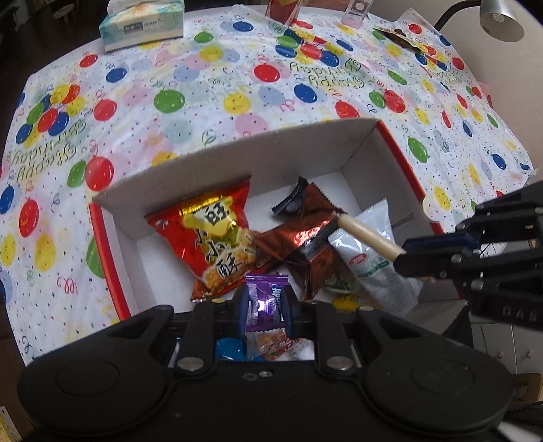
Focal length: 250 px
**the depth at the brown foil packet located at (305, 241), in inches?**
8.3

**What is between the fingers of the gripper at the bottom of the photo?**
A small purple wrapped item

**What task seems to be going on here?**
Robot grippers seem to be moving small snack-like items into or out of an open box.

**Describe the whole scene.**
An open box with red edges sits on a table covered by a white cloth with colourful dots, and it holds several shiny packets. Black robot grippers reach in from the bottom and the right side. A lamp head and a few other items are near the far edge of the table.

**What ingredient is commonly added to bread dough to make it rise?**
Yeast

